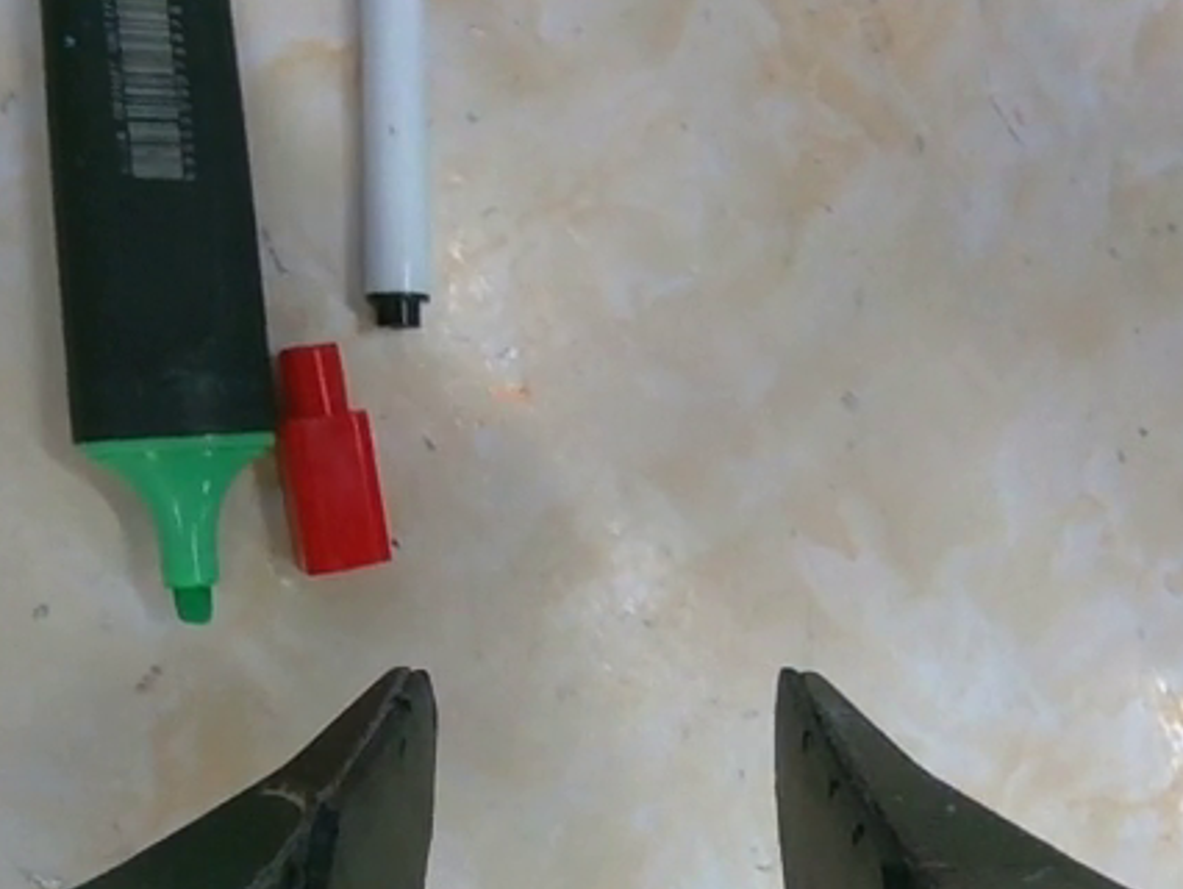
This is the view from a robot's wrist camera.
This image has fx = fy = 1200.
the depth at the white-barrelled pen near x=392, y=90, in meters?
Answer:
The depth is 0.18 m.
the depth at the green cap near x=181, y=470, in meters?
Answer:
The depth is 0.17 m.
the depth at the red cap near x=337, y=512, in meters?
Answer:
The depth is 0.18 m.
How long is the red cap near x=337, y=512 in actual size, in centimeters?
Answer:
It measures roughly 3 cm.
